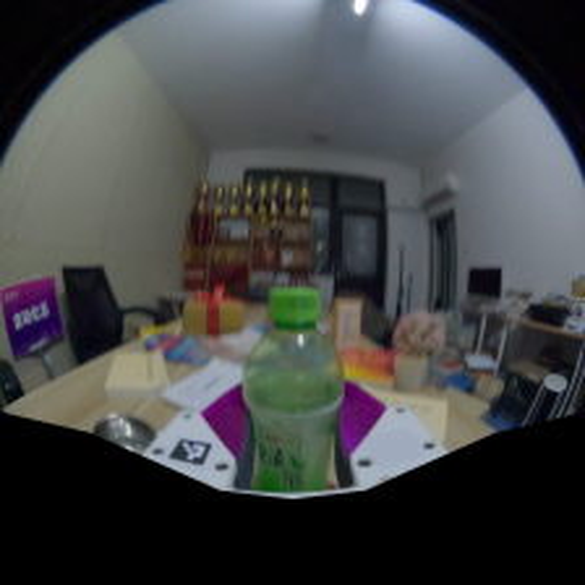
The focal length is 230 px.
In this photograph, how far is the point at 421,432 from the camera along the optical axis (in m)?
0.072

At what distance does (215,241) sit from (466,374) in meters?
3.317

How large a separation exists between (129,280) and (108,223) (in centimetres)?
63.0

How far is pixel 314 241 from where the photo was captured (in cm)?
329.9

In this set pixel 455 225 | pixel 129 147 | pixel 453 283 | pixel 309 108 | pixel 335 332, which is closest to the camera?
pixel 335 332

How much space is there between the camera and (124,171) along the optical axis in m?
1.350

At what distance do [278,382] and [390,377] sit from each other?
43.3 centimetres

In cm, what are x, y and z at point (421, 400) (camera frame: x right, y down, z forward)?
(21.9, 18.8, 31.2)

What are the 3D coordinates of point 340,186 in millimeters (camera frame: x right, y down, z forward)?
(739, -1650, 3289)

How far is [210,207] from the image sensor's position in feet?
9.898

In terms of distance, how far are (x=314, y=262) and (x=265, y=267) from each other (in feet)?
2.407

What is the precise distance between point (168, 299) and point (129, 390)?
2424 mm

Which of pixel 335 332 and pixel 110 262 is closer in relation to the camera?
pixel 335 332

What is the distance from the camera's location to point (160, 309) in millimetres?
2385

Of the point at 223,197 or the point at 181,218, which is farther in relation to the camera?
the point at 223,197

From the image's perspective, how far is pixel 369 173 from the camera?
326.6 centimetres

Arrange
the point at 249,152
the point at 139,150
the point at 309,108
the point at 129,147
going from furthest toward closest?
1. the point at 249,152
2. the point at 309,108
3. the point at 139,150
4. the point at 129,147

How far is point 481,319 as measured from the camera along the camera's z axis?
1.727 metres

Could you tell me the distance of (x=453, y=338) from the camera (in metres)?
1.758

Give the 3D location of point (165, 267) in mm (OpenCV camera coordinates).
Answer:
(-1569, -288, 2475)

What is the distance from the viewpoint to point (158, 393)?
0.991 feet

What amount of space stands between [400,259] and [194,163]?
3.480 meters

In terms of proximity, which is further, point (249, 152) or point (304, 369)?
point (249, 152)
